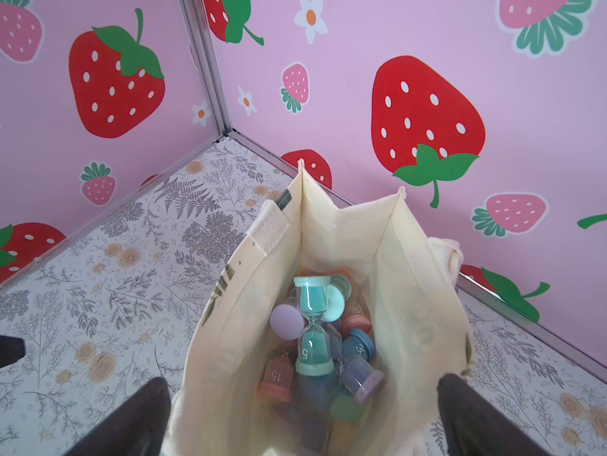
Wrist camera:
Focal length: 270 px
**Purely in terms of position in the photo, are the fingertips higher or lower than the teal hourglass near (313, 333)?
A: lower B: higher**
A

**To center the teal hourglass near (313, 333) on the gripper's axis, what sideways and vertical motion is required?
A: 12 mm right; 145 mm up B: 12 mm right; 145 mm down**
B

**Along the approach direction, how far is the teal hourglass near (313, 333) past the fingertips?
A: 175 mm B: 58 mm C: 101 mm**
A

